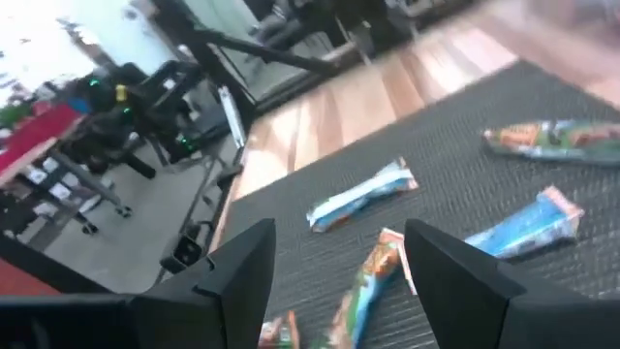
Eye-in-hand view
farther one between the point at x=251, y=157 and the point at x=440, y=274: the point at x=251, y=157
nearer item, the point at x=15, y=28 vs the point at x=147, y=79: the point at x=147, y=79
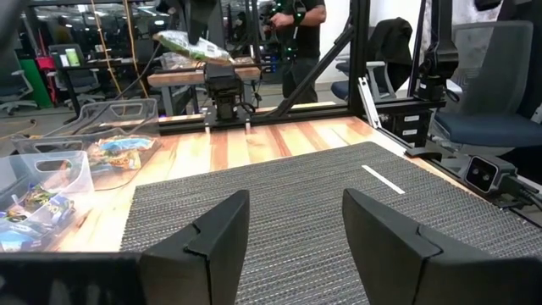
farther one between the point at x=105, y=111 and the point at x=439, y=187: the point at x=105, y=111
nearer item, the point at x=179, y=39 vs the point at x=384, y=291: the point at x=384, y=291
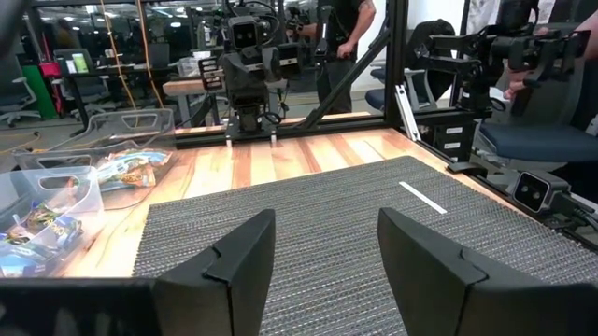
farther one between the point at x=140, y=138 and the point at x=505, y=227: the point at x=140, y=138
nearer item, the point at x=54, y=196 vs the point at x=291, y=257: the point at x=291, y=257
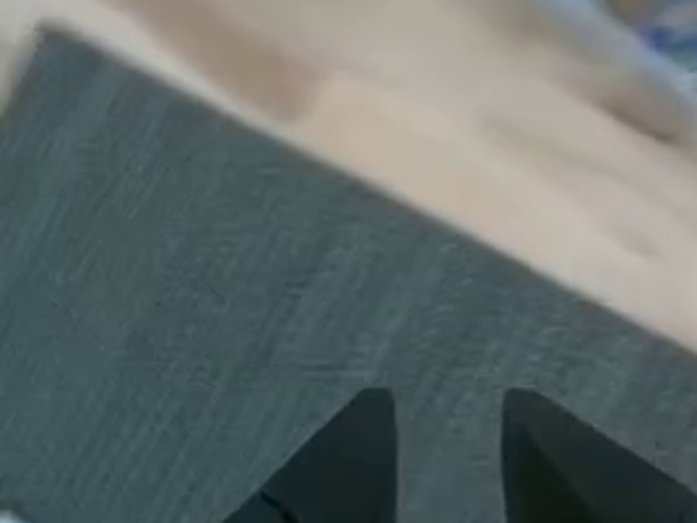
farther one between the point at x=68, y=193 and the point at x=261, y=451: the point at x=68, y=193
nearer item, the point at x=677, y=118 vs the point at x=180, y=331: the point at x=677, y=118
